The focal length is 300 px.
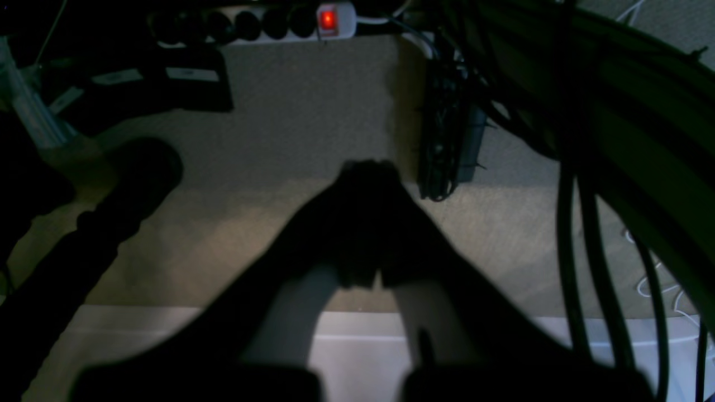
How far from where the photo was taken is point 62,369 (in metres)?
0.95

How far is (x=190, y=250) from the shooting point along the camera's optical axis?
0.92 m

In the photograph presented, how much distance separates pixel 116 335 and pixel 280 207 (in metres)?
0.79

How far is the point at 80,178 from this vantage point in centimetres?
76.0

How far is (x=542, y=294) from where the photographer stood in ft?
3.16

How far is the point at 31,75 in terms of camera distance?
558 millimetres

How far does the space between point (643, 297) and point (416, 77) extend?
1024 mm

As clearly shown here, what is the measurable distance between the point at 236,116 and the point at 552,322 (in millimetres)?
1147

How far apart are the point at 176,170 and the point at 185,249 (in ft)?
0.99

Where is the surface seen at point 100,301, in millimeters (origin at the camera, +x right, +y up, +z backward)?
(-968, -361, -1106)

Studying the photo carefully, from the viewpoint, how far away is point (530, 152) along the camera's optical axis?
0.68 meters

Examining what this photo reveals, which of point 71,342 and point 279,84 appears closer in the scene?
point 279,84

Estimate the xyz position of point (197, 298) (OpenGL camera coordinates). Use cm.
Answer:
(-58.6, -33.4, -106.9)

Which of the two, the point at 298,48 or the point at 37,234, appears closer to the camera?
the point at 298,48

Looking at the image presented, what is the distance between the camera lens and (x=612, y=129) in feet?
0.48

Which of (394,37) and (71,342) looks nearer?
(394,37)

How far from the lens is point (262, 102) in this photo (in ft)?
2.05

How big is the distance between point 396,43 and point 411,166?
26.1cm

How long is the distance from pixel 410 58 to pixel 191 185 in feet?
1.97

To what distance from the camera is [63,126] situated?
632 millimetres

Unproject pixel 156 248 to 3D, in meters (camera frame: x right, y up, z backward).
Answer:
(-0.627, -0.135, -0.914)
